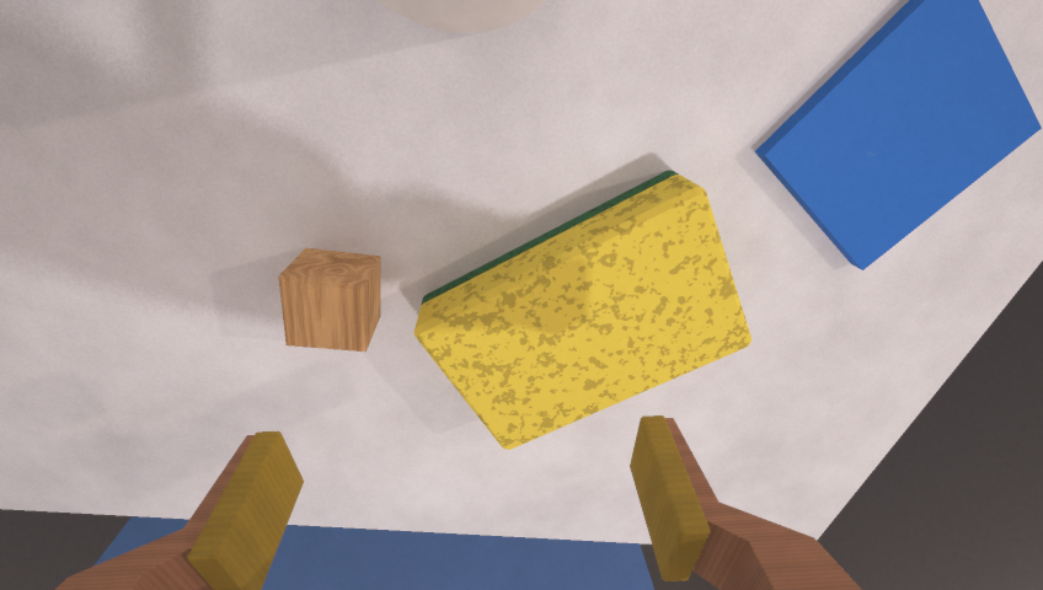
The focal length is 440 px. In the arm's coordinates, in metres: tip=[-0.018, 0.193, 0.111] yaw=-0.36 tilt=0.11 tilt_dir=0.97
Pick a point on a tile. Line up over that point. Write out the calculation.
Tile: at (902, 127)
Going straight down, the gripper lands at: (471, 339)
Gap right in the image ≈ 0.148 m
Gap up in the image ≈ 0.064 m
Image right, in the arm's axes = (cos(yaw), sin(yaw)) = (cos(-0.36), sin(-0.36)) = (0.936, -0.352)
Image up, in the arm's axes = (-sin(yaw), cos(yaw)) = (0.352, 0.936)
Move = gap right × image right + gap up × image up = 0.148 × (0.936, -0.352) + 0.064 × (0.352, 0.936) = (0.161, 0.008) m
Goal = tip + move = (-0.018, 0.193) + (0.161, 0.008) = (0.143, 0.201) m
Distance to move = √(0.161² + 0.008²) = 0.161 m
Lined up before moving (within 0.02 m)? 0.161 ≥ 0.02, so no
